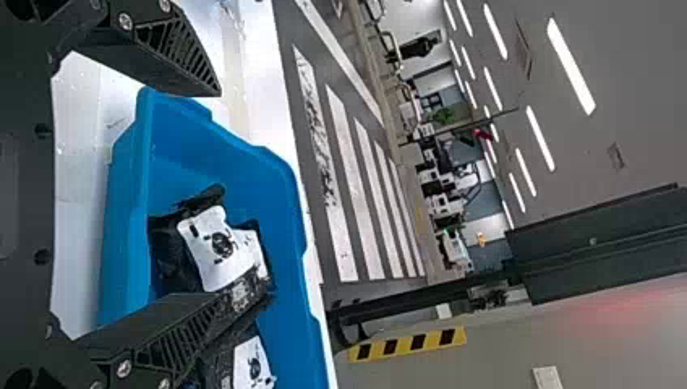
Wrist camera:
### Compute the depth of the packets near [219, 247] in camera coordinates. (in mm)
315 millimeters

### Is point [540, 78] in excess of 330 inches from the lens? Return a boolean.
false

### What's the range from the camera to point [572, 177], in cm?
515.1 centimeters

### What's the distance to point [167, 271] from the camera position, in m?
0.318 meters

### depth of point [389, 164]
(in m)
6.364 meters

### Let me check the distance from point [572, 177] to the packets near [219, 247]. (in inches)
233.3 inches

